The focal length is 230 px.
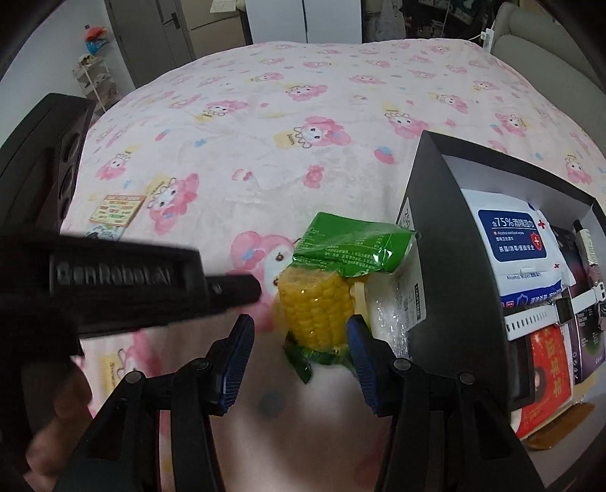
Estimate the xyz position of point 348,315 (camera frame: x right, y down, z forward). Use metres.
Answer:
(0.029, 0.034, 0.134)

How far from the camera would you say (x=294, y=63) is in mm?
483

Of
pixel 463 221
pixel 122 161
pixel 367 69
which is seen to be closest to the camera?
pixel 463 221

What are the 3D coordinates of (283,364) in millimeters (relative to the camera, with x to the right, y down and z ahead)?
(-12, 74, 153)

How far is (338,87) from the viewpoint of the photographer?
360mm

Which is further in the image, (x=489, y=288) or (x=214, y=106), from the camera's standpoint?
(x=214, y=106)

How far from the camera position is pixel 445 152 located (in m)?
0.13

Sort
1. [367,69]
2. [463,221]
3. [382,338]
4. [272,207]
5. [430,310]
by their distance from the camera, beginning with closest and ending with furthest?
[463,221] < [430,310] < [382,338] < [272,207] < [367,69]

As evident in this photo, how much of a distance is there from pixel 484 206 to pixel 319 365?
0.17 metres

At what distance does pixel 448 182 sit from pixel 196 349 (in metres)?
0.20

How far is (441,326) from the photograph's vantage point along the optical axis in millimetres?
104

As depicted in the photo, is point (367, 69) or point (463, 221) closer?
point (463, 221)

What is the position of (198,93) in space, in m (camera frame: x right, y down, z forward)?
(-0.244, -0.398, 0.418)

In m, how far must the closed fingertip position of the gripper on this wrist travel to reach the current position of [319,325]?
0.01

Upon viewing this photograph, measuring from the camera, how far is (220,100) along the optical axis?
14.40 inches

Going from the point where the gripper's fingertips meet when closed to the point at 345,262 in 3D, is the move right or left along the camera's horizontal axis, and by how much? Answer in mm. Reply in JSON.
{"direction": "right", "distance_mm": 26}

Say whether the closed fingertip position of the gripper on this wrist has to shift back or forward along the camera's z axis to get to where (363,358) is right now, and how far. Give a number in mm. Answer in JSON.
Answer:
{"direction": "back", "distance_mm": 40}

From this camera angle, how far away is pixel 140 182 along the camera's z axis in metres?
0.27

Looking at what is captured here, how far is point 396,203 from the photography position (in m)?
0.21

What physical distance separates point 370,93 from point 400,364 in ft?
1.47

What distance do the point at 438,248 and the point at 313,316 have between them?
0.269 feet

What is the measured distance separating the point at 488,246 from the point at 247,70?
686 mm

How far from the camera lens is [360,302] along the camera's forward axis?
0.433 feet

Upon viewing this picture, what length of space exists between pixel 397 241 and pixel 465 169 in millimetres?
93

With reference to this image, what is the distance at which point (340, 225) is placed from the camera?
175 mm

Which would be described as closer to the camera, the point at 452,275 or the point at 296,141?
the point at 452,275

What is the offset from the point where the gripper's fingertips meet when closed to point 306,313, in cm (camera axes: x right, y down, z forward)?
(0.3, -0.5, 0.3)
